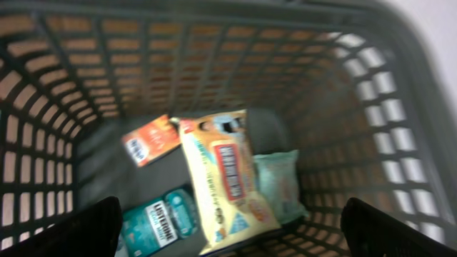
Input: Give me the width of the orange pack, please. [inches] A rough figure will do. Leave out the unit.
Output: 2
Input: Distance, the pale green packet at 278,184 to the orange pack at 153,140, in inches? A rough figure will do. Leave out the unit.
Output: 8
Input: What's the biggest dimension of the orange pack, in inches? A rough figure will do. Leave out the unit.
Output: 3
Input: the depth at the orange pack, in inches? A rough figure will do. Leave out the unit.
Output: 14
